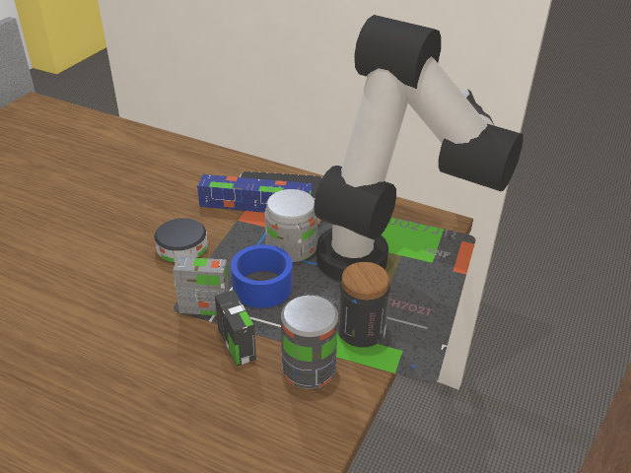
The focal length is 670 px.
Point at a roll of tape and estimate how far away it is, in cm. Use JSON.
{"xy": [257, 263], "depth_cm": 108.1}
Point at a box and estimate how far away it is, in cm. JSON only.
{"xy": [242, 192], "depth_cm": 119.4}
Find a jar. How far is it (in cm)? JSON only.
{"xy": [292, 223], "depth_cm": 105.6}
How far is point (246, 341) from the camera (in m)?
0.915
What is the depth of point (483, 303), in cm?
219.6
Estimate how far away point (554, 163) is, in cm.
286.8
